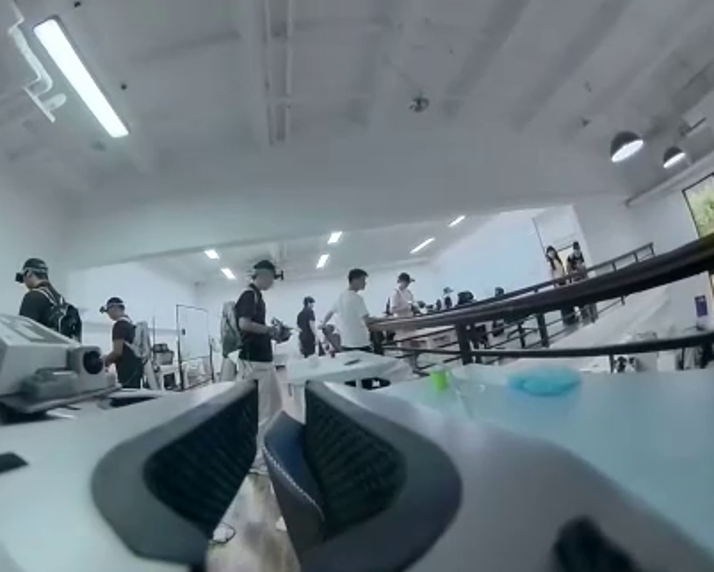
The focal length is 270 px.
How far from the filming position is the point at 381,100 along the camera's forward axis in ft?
9.861

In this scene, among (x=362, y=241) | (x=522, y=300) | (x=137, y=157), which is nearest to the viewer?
(x=522, y=300)

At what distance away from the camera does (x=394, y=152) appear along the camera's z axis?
3522 mm

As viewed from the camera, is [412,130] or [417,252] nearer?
[412,130]

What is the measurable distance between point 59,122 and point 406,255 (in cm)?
585.8

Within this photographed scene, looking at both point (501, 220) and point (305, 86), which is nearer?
point (305, 86)

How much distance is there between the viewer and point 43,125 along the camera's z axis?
1.280 m

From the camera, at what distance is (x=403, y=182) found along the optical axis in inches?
137.45

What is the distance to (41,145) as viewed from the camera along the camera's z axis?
1.444 metres

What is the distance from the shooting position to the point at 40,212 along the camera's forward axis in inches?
68.64

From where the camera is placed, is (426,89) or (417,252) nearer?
(426,89)

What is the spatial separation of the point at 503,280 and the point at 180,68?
21.210ft

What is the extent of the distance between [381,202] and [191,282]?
4.317 metres

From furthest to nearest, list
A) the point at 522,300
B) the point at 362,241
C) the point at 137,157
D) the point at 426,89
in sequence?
the point at 362,241
the point at 426,89
the point at 137,157
the point at 522,300

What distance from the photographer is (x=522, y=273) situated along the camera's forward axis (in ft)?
18.941

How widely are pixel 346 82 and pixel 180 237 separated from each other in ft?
8.766

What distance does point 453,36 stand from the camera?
2444 millimetres

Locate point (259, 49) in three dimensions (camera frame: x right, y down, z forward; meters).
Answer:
(-0.713, -2.057, 1.731)

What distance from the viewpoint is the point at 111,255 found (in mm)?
2333

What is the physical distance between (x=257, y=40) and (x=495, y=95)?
3616 millimetres

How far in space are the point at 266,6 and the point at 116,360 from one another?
142.16 inches

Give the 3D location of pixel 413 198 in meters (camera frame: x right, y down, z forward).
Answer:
(0.767, -1.103, 3.501)

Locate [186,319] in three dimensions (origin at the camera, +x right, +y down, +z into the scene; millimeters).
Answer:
(-2689, 613, 3774)
